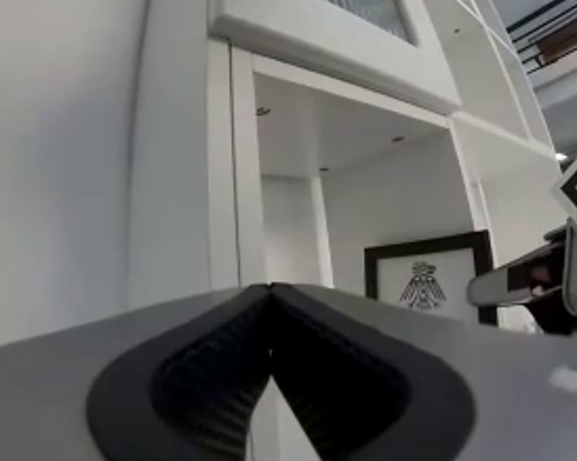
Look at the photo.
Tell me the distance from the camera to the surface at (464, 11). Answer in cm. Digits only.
53.3
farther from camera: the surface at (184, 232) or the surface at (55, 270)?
surface at (55, 270)
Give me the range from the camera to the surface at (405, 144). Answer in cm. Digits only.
35.8
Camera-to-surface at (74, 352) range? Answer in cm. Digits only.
6.9
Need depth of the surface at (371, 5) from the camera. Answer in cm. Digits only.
25.5
